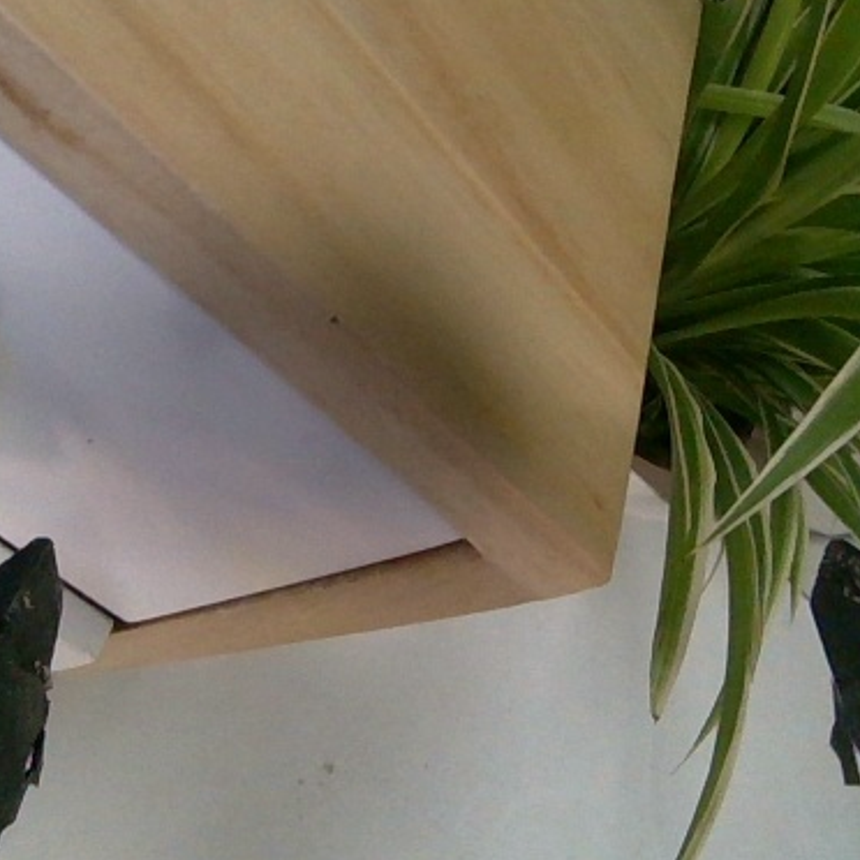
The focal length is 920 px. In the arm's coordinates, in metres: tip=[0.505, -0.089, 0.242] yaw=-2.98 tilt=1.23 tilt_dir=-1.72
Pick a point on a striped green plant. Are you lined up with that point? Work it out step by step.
Striped green plant: pixel (854, 255)
Where the gripper would land if it went straight down: (417, 564)
Gap right in the image: about 0.146 m
Gap up in the image: about 0.115 m
Image right, in the arm's axes = (cos(yaw), sin(yaw)) = (cos(-2.98), sin(-2.98)) = (-0.987, -0.161)
Image up, in the arm's axes = (-sin(yaw), cos(yaw)) = (0.161, -0.987)
Move = gap right * image right + gap up * image up = 0.146 * (-0.987, -0.161) + 0.115 * (0.161, -0.987) = (-0.126, -0.137) m
Goal = tip + move = (0.505, -0.089) + (-0.126, -0.137) = (0.379, -0.226) m
Length of the move = sqrt((-0.126)^2 + (-0.137)^2) = 0.186 m
Lined up (within 0.02 m)? 0.186 >= 0.02, so no
